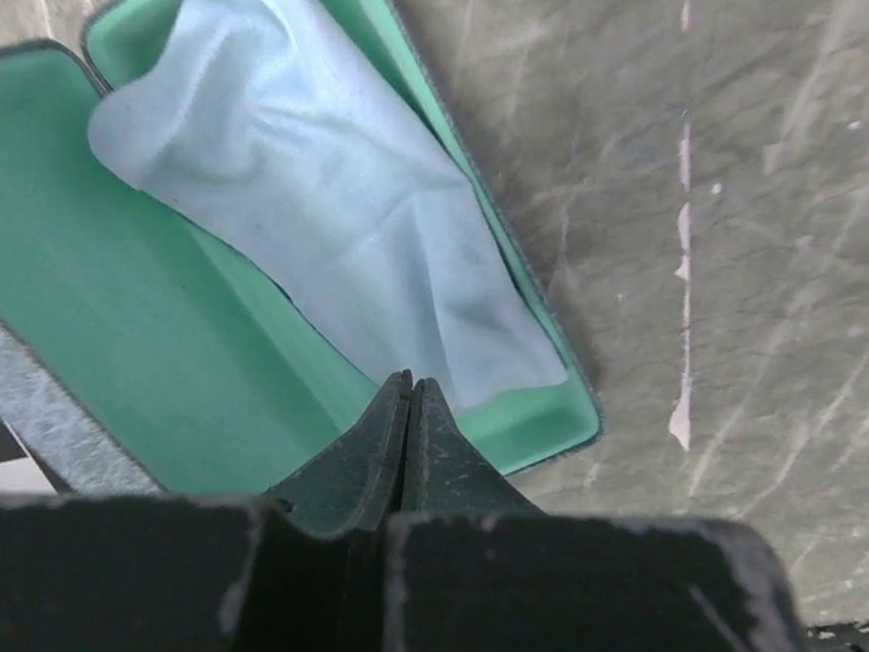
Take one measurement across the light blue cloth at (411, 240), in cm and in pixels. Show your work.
Physical size ≈ 12.4 cm
Edges: (169, 39), (563, 367)
Size in pixels = √((563 − 169)² + (367 − 39)²) = 513 px
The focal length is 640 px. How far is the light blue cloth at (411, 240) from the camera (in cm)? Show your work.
Distance from the camera = focal length × physical size / size in pixels = 640 × 12.4 / 513 = 15.5 cm
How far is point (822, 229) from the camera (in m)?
0.177
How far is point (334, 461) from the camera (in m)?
0.093
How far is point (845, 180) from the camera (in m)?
0.171
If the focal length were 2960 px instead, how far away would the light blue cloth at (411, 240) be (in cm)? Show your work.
Distance from the camera = focal length × physical size / size in pixels = 2960 × 12.4 / 513 = 71.5 cm
